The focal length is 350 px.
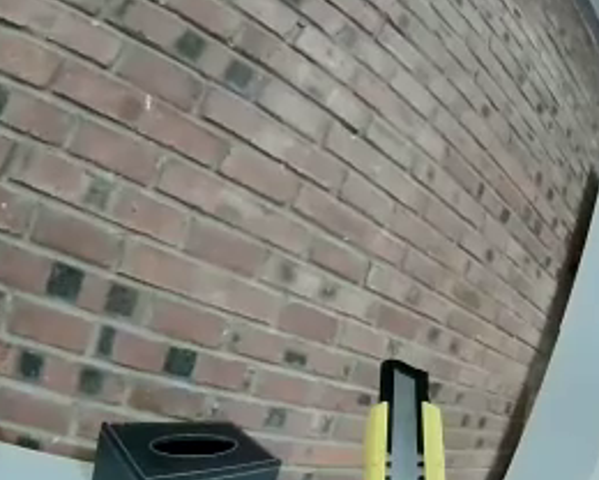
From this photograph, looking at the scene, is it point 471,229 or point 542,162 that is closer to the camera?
point 471,229

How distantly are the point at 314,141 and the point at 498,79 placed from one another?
53.7cm

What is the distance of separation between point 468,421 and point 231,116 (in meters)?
0.856

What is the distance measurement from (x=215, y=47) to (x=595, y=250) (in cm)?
109.2

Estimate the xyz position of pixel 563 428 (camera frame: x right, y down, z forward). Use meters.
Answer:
(0.694, 0.485, 0.657)

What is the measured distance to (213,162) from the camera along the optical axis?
50.3 centimetres

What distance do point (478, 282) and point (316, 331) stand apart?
424 millimetres

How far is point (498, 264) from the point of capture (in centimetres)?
76.4

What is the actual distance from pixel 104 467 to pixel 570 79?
1.457 metres

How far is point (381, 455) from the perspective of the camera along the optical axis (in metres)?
0.105

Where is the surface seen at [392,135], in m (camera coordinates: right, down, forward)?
(0.161, -0.195, 0.623)

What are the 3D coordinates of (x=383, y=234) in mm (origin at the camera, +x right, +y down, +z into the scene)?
(149, -13, 620)

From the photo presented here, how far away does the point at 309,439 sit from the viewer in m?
0.559

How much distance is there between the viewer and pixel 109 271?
449 millimetres

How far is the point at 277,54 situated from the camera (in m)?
0.535

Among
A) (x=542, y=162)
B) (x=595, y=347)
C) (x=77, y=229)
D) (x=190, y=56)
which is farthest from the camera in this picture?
(x=542, y=162)

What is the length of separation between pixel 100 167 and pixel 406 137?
49.3cm

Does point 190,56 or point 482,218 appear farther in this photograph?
point 482,218

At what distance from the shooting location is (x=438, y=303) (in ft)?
2.238

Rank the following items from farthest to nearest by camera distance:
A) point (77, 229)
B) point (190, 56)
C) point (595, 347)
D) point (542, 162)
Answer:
point (542, 162), point (595, 347), point (190, 56), point (77, 229)

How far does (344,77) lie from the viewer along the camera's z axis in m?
0.582

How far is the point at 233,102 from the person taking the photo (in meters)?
0.512

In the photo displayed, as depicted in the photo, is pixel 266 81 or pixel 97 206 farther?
pixel 266 81
